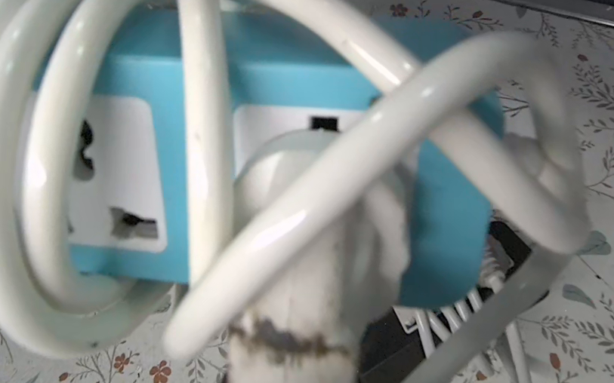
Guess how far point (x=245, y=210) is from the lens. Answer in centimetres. 8
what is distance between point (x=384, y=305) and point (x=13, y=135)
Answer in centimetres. 6
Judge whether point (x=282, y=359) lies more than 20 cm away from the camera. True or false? False
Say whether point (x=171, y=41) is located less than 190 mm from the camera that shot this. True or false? True
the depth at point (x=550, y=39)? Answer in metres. 0.47
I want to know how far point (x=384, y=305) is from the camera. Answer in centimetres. 9
